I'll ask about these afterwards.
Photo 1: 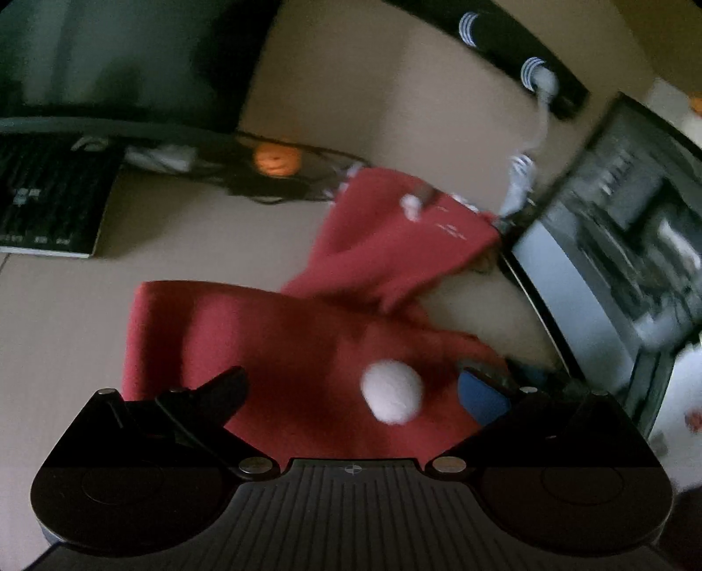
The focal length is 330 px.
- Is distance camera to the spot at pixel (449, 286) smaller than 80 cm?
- yes
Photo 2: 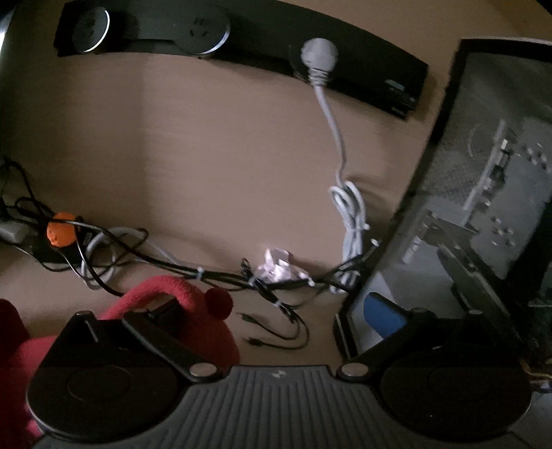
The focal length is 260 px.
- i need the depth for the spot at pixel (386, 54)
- about 21.0 cm
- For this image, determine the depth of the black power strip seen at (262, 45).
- about 20.3 cm
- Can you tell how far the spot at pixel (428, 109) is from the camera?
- about 25.7 cm
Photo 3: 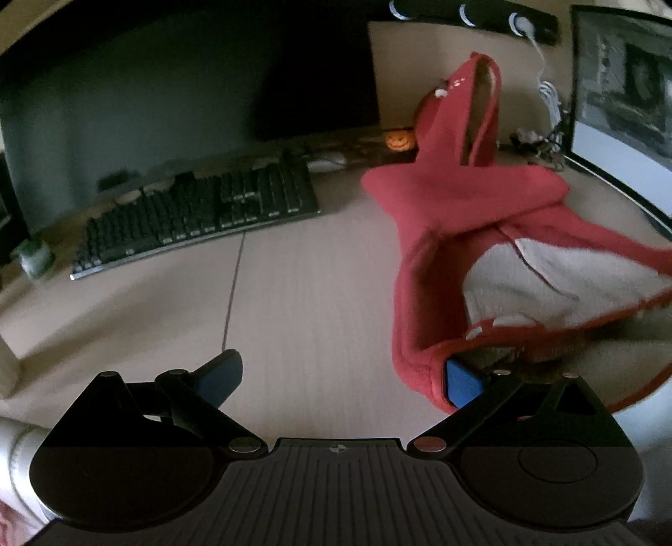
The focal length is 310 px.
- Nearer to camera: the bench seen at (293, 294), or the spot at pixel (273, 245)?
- the bench seen at (293, 294)
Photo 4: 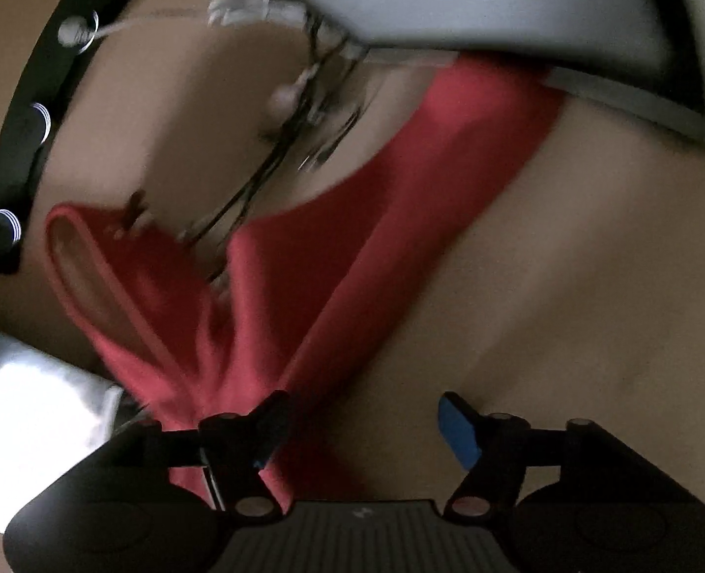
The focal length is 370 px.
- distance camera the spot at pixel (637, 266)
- about 10.4 cm
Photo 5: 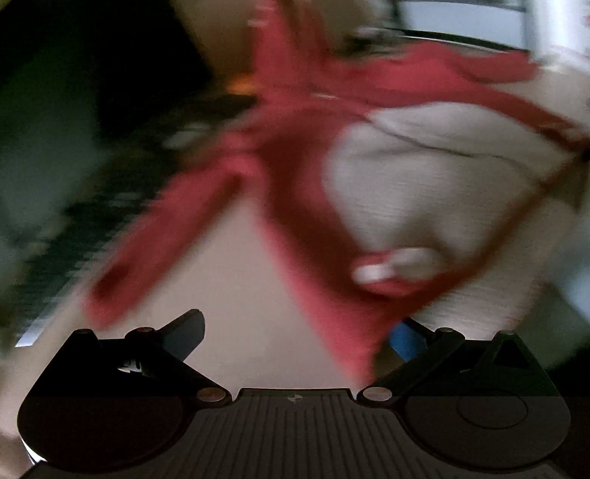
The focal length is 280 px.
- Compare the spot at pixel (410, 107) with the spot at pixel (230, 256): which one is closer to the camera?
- the spot at pixel (230, 256)
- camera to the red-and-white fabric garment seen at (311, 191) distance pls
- about 24.7 cm
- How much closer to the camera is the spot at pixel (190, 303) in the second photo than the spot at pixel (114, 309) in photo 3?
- 21.6 cm
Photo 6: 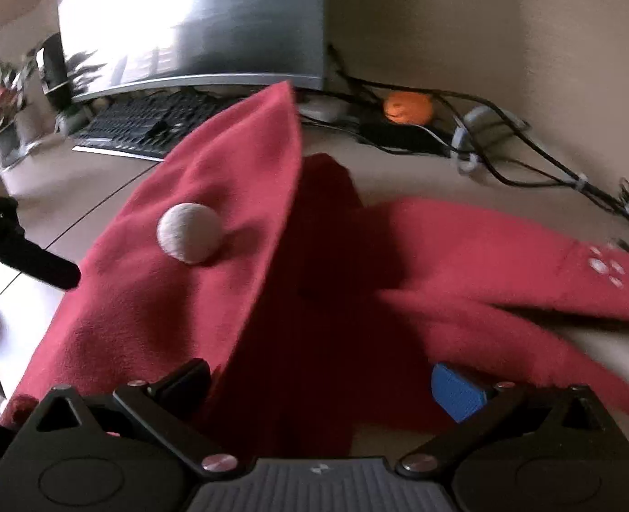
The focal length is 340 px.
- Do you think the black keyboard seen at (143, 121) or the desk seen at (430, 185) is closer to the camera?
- the desk
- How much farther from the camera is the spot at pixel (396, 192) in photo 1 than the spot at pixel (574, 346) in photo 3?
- 12.1 cm
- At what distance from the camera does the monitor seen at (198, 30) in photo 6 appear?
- about 35.4 cm
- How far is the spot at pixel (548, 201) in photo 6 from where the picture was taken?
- about 30.2 cm
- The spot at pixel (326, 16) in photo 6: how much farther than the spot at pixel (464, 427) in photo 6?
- about 21.2 cm
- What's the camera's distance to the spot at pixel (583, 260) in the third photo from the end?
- about 12.3 cm
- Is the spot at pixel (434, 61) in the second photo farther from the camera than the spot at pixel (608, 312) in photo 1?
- no
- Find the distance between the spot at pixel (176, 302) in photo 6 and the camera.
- about 18.5 cm
